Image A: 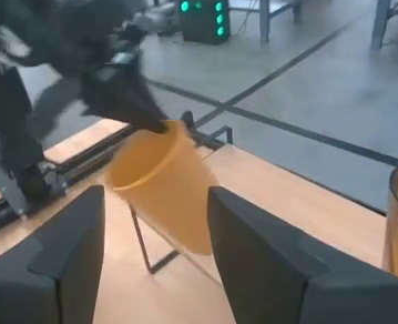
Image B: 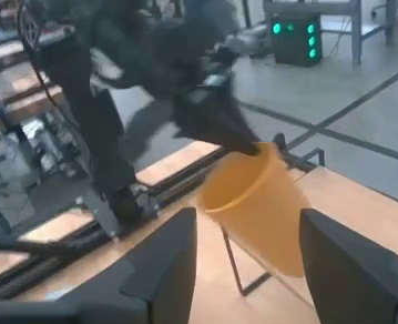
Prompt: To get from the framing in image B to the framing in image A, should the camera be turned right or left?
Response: right

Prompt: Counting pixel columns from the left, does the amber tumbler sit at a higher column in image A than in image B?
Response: no

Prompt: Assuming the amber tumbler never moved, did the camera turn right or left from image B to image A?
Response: right

